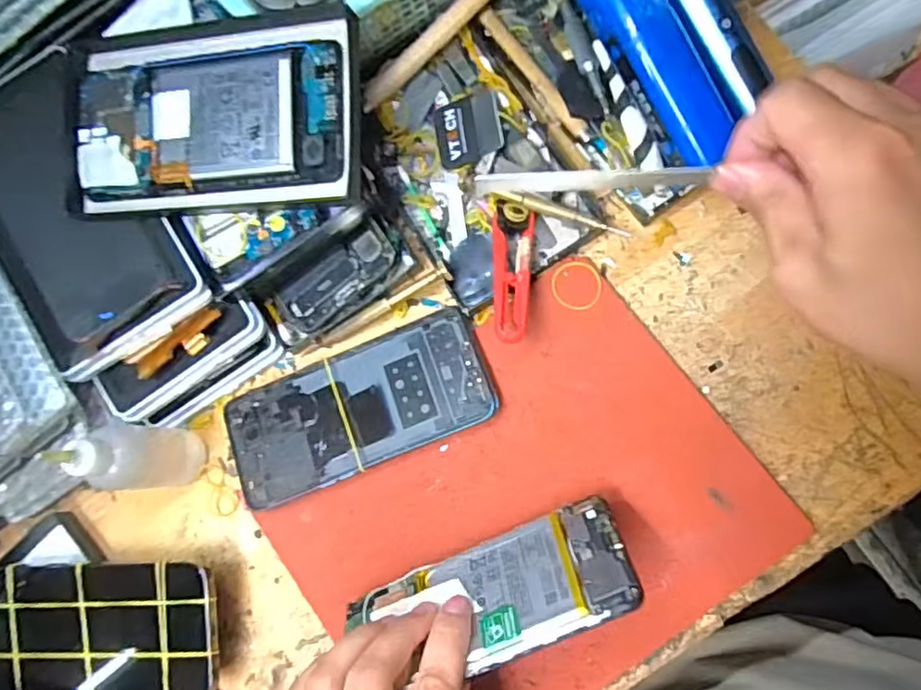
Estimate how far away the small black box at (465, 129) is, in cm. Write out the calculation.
Edge pixels: (462, 96), (476, 165)
Real size ≈ 4.3 cm
Apparent size = √((476 − 462)² + (165 − 96)²) = 70 px
Focal length ≈ 630 px
Depth = focal length × real size ÷ apparent size = 630 × 4.3 ÷ 70 = 38.7 cm
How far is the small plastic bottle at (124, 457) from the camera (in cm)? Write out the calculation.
Edge pixels: (41, 457), (207, 451)
Real size ≈ 9.4 cm
Apparent size = √((207 − 41)² + (457 − 451)²) = 166 px
Depth = focal length × real size ÷ apparent size = 630 × 9.4 ÷ 166 = 35.7 cm
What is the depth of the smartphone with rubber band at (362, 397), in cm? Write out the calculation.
Edge pixels: (233, 460), (483, 357)
Real size ≈ 16.1 cm
Apparent size = √((483 − 233)² + (460 − 357)²) = 270 px
Depth = focal length × real size ÷ apparent size = 630 × 16.1 ÷ 270 = 37.6 cm
